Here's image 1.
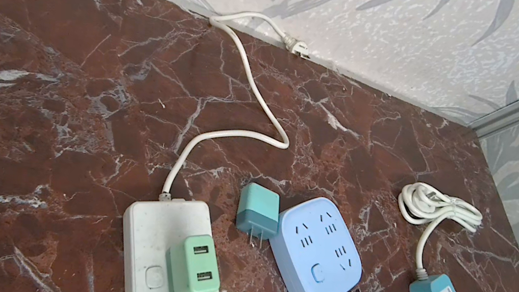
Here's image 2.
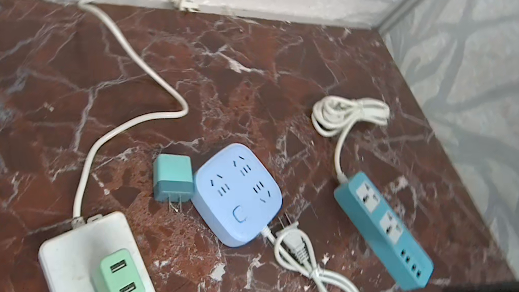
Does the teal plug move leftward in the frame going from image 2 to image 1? No.
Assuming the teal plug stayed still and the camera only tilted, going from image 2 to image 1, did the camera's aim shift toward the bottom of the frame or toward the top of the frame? Toward the top of the frame.
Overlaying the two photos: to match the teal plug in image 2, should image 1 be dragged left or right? Left.
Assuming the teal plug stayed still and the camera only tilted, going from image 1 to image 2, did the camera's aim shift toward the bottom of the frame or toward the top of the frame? Toward the bottom of the frame.
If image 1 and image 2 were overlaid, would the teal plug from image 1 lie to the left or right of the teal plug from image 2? Right.
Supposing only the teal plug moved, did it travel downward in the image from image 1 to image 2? No.
